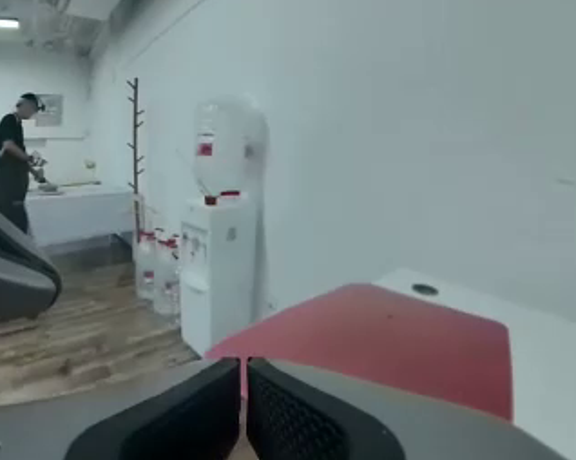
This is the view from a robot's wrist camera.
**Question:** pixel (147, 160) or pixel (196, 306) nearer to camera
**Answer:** pixel (196, 306)

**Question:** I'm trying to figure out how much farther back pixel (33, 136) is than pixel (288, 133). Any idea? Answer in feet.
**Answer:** 6.5 ft

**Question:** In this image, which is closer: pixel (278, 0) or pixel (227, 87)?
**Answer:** pixel (278, 0)

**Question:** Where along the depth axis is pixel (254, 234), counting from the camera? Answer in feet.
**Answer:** 4.4 ft

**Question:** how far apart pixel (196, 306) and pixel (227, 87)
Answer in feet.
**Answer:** 3.9 ft

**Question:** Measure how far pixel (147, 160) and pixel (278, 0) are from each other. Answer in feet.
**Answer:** 5.5 ft

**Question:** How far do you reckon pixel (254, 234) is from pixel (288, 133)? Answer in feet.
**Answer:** 1.7 ft

